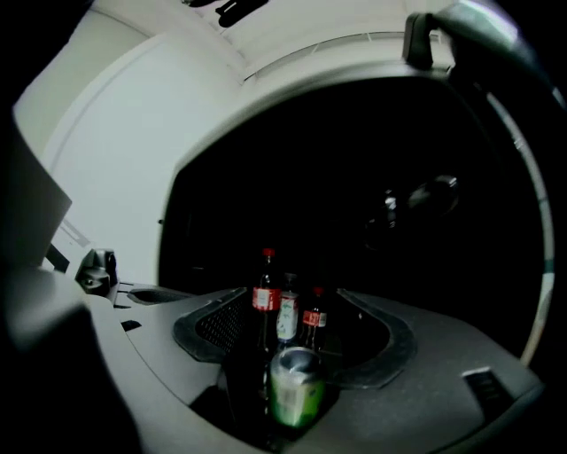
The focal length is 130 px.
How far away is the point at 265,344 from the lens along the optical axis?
0.24 m

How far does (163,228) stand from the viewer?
0.510 feet

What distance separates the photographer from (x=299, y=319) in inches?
11.94

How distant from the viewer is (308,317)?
27.0 cm

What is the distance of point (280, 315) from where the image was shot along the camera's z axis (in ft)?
0.89

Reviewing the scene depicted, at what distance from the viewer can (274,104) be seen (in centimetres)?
8.4

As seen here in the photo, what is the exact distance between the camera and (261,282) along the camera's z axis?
25.8 centimetres

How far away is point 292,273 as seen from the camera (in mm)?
335
